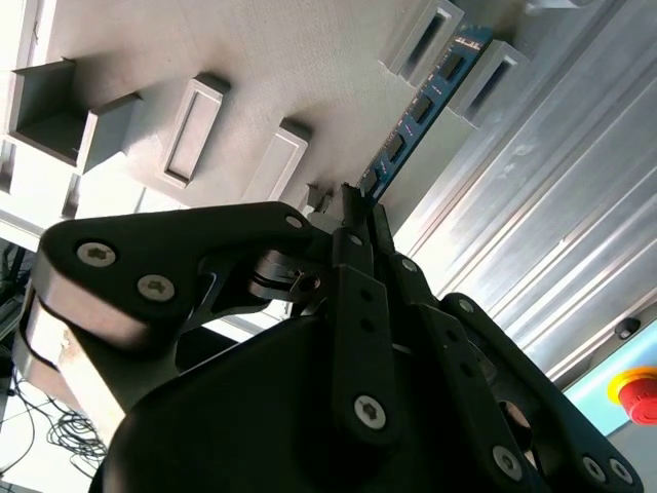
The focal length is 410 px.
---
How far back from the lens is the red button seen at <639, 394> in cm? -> Roughly 25.1 cm.
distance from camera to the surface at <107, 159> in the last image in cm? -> Roughly 21.3 cm.
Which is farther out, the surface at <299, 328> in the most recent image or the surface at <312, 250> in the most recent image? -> The surface at <312, 250> in the most recent image.
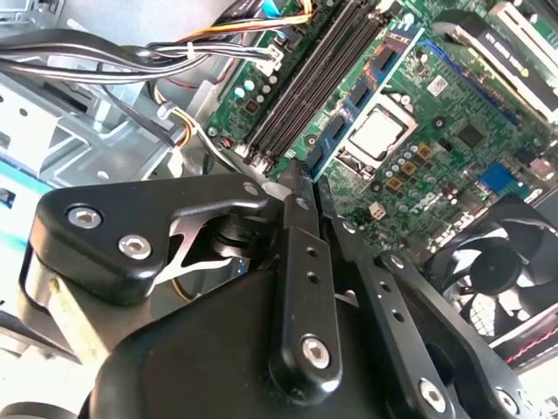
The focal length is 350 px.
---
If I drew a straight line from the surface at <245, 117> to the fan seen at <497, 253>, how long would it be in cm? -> Roughly 21.6 cm.
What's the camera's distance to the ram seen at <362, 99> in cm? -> Roughly 15.5 cm.
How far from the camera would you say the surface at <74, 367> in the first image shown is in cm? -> Roughly 7.3 cm.
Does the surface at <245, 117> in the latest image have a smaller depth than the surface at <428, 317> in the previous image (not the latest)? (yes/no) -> No.
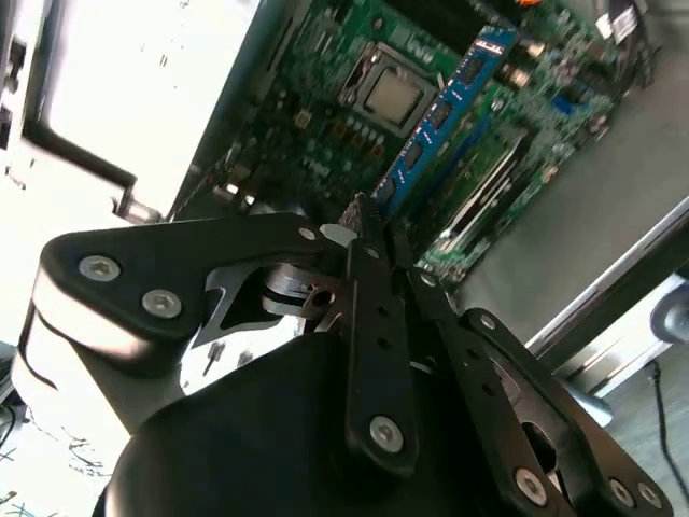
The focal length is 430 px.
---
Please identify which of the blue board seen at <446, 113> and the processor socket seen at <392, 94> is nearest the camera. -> The blue board.
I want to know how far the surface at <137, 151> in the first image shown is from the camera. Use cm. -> Roughly 22.5 cm.
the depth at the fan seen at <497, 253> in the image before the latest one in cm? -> Roughly 24.1 cm.
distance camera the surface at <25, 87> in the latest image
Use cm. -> Roughly 20.2 cm.
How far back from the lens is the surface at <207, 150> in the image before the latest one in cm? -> Roughly 29.7 cm.
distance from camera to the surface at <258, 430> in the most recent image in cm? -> Roughly 6.5 cm.
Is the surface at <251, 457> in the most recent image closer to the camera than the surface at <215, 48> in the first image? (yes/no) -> Yes.
